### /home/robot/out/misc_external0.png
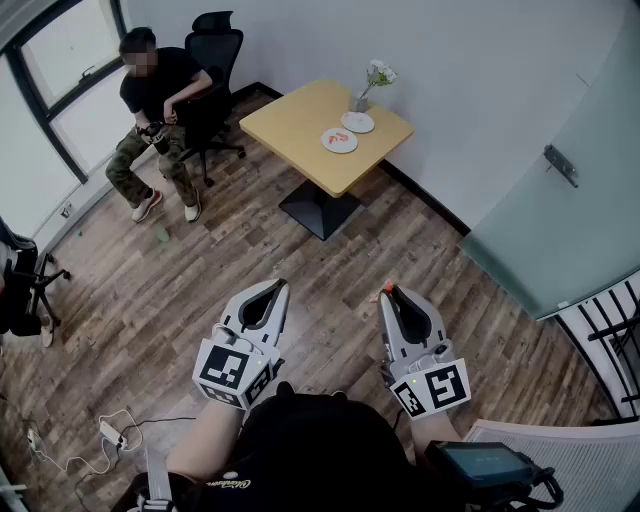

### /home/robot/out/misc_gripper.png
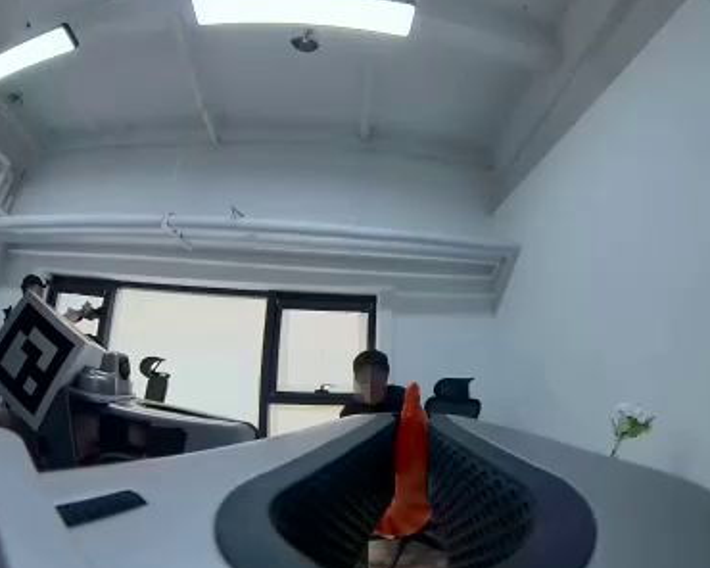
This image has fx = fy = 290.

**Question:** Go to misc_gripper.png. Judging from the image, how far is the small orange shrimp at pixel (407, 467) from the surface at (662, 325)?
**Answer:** 4.6 feet.

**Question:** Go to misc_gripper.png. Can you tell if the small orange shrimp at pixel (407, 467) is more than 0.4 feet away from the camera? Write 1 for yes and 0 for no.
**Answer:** 0

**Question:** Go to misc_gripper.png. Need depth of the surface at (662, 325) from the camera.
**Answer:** 2.5 feet.

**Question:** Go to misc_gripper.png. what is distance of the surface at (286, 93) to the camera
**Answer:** 7.5 feet.

